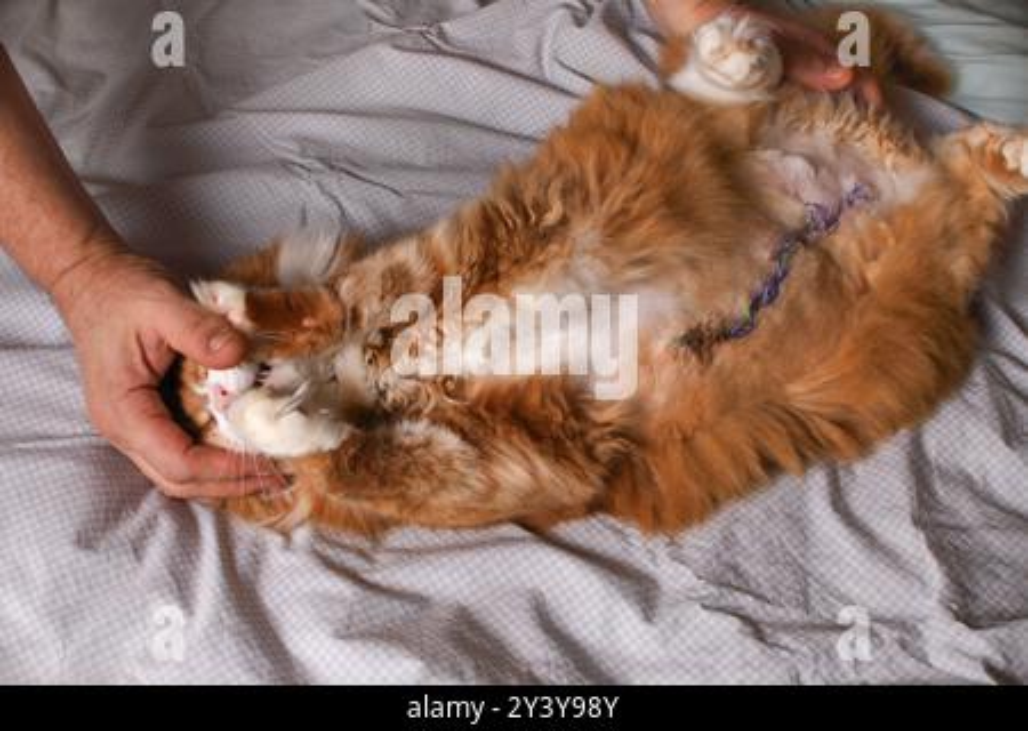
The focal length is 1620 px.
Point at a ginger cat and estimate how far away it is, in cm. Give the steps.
Location: (709, 268)
Edges: (209, 439), (1024, 179)
Size in pixels = √((1024 − 209)² + (439 − 179)²) = 855 px
True size ≈ 42.2 cm
Distance = focal length × true size / size in pixels = 1620 × 42.2 / 855 = 80.0 cm
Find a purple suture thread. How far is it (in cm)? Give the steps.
Location: (780, 270)
Edges: (697, 352), (862, 183)
Size in pixels = √((862 − 697)² + (352 − 183)²) = 236 px
True size ≈ 11.9 cm
Distance = focal length × true size / size in pixels = 1620 × 11.9 / 236 = 81.7 cm
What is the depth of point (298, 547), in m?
0.753
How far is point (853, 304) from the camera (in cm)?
83.0
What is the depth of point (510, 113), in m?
0.961
